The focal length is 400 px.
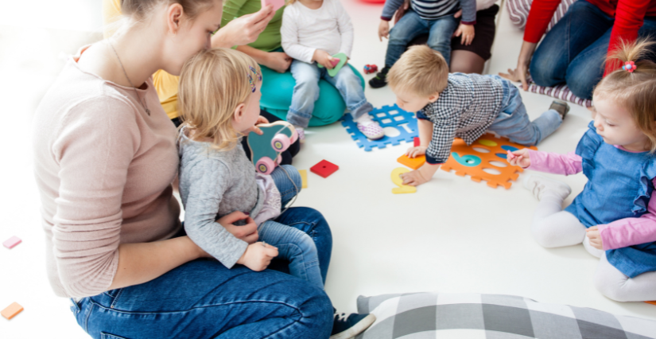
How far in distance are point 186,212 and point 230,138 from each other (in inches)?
7.8

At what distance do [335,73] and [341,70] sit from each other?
0.16ft

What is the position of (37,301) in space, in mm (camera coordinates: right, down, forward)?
(-916, 415, 1264)

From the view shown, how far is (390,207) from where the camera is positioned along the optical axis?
61.2 inches

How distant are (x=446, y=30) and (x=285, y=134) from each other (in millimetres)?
1277

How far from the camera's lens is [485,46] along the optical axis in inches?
89.1

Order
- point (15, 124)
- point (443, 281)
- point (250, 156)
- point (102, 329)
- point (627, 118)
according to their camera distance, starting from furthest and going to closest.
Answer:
point (15, 124) → point (250, 156) → point (443, 281) → point (627, 118) → point (102, 329)

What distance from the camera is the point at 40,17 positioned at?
1943mm

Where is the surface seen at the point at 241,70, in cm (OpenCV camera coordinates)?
(-20, -23, 92)

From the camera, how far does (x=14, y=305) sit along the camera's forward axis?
1.24 meters

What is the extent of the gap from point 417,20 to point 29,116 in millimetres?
2159

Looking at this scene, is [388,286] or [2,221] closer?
[388,286]

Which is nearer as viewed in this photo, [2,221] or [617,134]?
[617,134]

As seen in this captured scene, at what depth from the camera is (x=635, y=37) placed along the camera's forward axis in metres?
1.73

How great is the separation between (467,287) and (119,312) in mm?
951

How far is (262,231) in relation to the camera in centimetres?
111

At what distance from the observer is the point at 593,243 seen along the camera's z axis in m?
1.18

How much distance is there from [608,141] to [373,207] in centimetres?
78

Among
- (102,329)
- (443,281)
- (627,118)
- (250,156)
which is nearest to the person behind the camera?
(102,329)

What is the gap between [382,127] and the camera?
203 centimetres

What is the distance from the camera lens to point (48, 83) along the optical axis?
2.05 metres

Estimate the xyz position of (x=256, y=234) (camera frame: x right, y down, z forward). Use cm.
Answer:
(-18, 17, 102)

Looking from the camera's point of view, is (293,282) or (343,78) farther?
(343,78)
